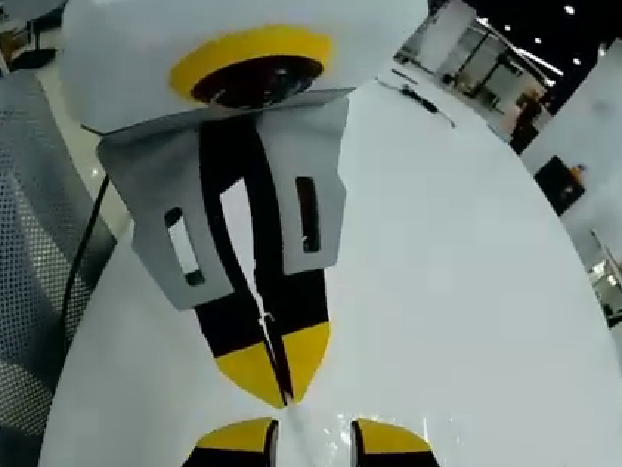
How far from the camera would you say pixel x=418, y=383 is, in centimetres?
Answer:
25.9 centimetres
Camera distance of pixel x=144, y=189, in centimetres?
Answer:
9.9 centimetres
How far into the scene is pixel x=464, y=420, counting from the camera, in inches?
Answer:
9.8 inches
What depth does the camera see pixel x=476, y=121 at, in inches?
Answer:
50.7 inches
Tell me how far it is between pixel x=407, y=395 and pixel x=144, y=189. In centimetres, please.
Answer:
26.3 centimetres
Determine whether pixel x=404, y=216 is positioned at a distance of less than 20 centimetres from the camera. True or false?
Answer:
false
